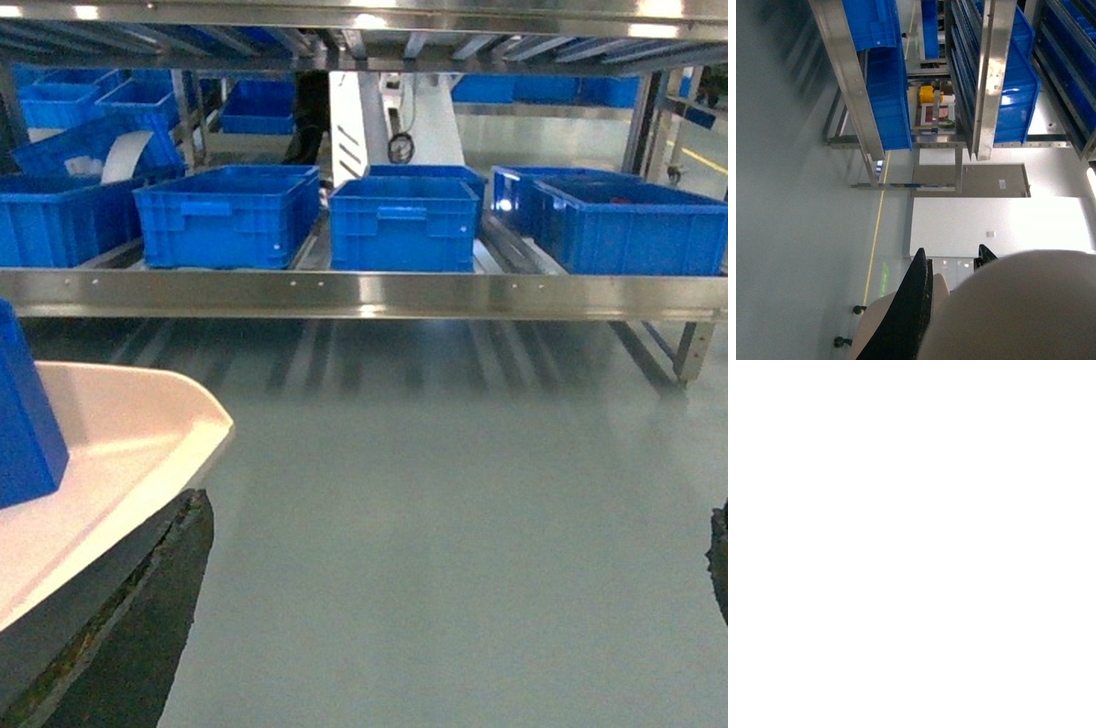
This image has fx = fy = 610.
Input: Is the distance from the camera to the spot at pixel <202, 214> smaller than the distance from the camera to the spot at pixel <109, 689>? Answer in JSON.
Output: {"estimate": false}
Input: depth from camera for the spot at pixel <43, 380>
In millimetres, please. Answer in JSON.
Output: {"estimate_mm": 298}
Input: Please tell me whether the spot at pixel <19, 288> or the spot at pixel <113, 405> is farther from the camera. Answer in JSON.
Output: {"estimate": "spot at pixel <19, 288>"}
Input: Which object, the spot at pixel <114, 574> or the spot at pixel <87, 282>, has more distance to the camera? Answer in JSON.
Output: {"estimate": "spot at pixel <87, 282>"}
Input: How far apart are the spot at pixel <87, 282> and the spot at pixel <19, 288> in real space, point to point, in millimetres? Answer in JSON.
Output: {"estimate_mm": 162}
